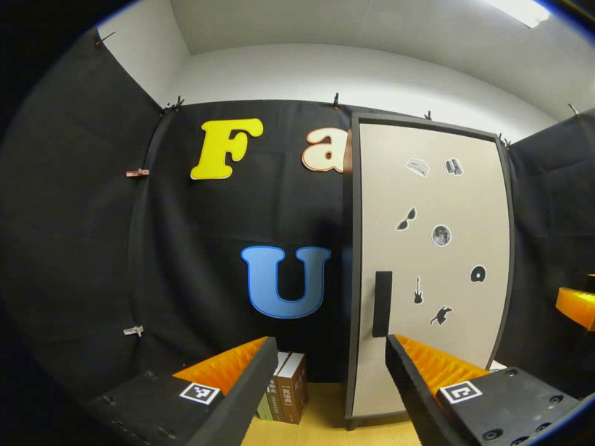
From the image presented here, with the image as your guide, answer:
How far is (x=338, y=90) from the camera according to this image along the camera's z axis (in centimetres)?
96.9

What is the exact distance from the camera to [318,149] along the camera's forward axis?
3.017 feet

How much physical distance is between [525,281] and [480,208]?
2.814 ft

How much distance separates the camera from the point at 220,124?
903 mm

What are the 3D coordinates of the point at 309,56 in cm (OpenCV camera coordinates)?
(2.2, -111.2, 102.0)

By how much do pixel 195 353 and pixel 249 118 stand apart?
1.163m

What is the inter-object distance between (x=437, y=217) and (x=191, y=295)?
853mm

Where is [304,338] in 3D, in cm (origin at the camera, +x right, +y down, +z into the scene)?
(1.1, 50.8, 79.8)

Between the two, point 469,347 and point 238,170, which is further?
point 238,170

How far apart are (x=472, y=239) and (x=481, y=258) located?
55 millimetres

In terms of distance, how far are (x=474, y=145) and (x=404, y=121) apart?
187 millimetres

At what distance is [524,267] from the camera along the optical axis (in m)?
0.701

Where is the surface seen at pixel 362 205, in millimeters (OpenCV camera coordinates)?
(124, -39, 429)

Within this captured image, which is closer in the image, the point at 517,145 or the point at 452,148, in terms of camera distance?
the point at 452,148

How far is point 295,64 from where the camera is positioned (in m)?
1.012

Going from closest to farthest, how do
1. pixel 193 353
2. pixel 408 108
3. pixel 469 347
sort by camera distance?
pixel 469 347
pixel 193 353
pixel 408 108

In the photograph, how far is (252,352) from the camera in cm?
12.7

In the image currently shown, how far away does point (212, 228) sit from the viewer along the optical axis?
2.754 ft

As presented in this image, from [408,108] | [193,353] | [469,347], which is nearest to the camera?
[469,347]

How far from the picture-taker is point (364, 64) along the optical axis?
98.5 centimetres

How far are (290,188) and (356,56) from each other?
1.032m

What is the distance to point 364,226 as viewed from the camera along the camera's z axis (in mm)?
424

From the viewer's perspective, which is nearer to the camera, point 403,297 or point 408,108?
point 403,297
